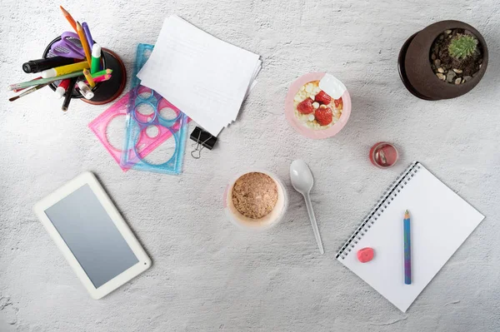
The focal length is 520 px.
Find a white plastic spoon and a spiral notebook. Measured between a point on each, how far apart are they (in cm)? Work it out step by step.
White plastic spoon: at (304, 189), depth ≈ 85.2 cm
Spiral notebook: at (426, 235), depth ≈ 86.5 cm
Difference in the image plane ≈ 21.7 cm
Depth difference = 86.5 - 85.2 = 1.3 cm
Total distance = √(difference in the image plane² + depth difference²) = √(21.7² + 1.3²) = 21.7 cm
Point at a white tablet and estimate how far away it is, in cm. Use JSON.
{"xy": [92, 235], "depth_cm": 85.8}
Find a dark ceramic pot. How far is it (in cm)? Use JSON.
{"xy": [422, 63], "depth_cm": 77.9}
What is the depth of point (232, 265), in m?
0.87
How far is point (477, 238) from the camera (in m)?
0.87
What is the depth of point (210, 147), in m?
0.86
